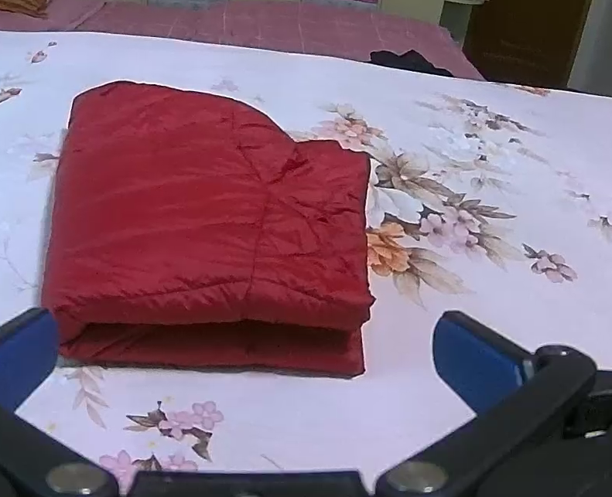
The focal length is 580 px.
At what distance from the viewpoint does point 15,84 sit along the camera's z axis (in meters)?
0.602

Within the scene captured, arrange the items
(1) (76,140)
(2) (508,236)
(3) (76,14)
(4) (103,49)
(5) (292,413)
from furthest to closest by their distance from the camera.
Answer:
(3) (76,14), (4) (103,49), (2) (508,236), (1) (76,140), (5) (292,413)

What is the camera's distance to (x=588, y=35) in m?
3.299

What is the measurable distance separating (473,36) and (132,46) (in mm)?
2976

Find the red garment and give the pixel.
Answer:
[208, 217]

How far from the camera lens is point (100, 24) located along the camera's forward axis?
175.3cm

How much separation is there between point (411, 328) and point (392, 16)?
2206 millimetres

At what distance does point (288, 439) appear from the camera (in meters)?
0.305

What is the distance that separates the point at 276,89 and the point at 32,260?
0.481m

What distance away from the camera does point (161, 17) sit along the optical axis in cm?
187.0

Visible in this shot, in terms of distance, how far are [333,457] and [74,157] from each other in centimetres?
29.1

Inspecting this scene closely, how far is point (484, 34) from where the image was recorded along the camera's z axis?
323.7cm

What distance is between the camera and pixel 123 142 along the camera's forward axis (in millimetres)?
424

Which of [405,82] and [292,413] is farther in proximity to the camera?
[405,82]

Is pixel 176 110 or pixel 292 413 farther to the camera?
pixel 176 110

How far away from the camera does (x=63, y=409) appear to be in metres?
0.292

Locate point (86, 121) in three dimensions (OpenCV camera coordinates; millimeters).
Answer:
(-188, -106, 452)

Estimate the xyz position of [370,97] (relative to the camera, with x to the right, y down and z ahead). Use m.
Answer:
(0.093, -0.212, 0.785)
